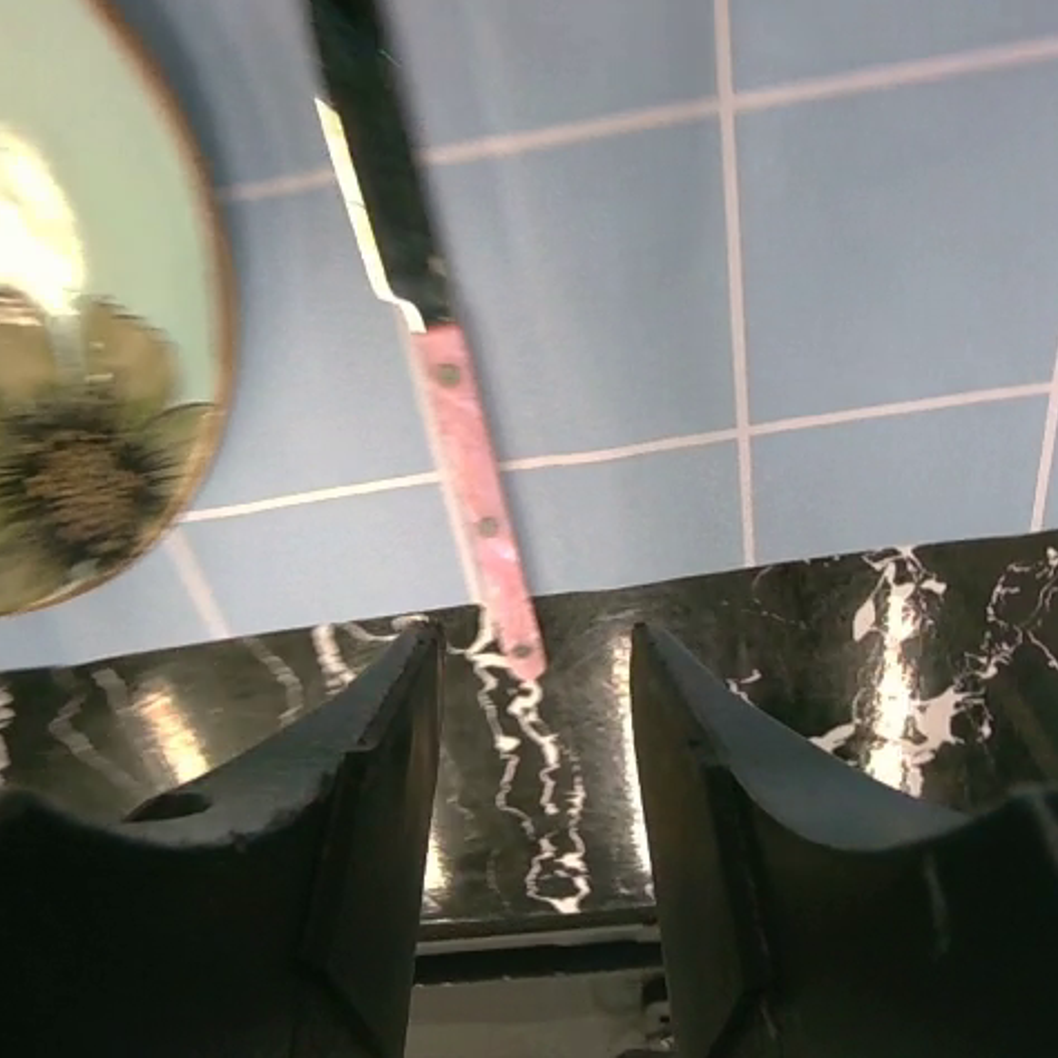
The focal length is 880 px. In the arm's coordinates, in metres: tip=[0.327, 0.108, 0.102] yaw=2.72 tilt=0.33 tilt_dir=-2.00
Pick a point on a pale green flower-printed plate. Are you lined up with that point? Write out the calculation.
Pale green flower-printed plate: pixel (27, 342)
Going straight down, the gripper lands at: (536, 412)
Offset right in the picture: about -0.125 m
Offset up in the picture: about 0.024 m
Picture right, in the arm's axes = (cos(yaw), sin(yaw)) = (cos(2.72), sin(2.72)) = (-0.912, 0.409)
Picture up, in the arm's axes = (-sin(yaw), cos(yaw)) = (-0.409, -0.912)
Move = offset right * picture right + offset up * picture up = -0.125 * (-0.912, 0.409) + 0.024 * (-0.409, -0.912) = (0.104, -0.073) m
Target = tip + move = (0.327, 0.108) + (0.104, -0.073) = (0.431, 0.035) m
Distance to move = sqrt(0.104^2 + (-0.073)^2) = 0.127 m
Lined up (within 0.02 m)? 0.127 >= 0.02, so no
